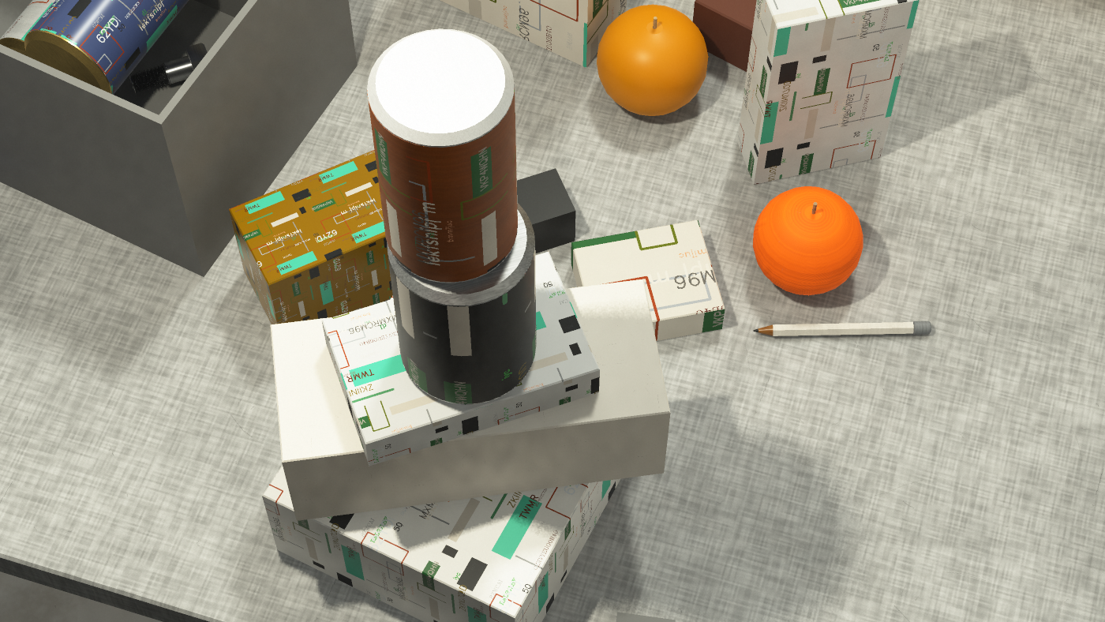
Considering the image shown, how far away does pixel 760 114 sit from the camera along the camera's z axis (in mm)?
1304

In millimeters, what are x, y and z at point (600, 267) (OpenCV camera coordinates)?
(31, -28, 1296)

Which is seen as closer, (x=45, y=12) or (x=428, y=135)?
(x=428, y=135)

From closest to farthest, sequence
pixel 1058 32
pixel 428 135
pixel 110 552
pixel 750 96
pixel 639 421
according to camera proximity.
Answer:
pixel 428 135
pixel 639 421
pixel 110 552
pixel 750 96
pixel 1058 32

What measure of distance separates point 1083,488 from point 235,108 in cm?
58.4

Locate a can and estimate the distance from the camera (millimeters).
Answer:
(445,153), 882 millimeters

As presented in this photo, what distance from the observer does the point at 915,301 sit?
1315 mm

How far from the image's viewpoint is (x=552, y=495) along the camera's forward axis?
1.156 m

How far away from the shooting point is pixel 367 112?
4.574 ft

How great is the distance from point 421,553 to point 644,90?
0.380m

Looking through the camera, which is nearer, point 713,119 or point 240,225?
point 240,225

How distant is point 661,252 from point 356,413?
0.308 metres

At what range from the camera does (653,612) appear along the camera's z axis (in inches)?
47.30

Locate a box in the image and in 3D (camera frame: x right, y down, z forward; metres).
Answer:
(316, 244), at (-0.148, -0.042, 1.248)

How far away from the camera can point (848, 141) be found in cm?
134.7

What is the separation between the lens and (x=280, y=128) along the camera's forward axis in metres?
1.338

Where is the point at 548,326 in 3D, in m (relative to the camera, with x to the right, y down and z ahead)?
(-0.002, 0.008, 1.095)

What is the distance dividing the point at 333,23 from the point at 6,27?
25.7 cm

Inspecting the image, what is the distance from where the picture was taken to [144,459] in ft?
4.113
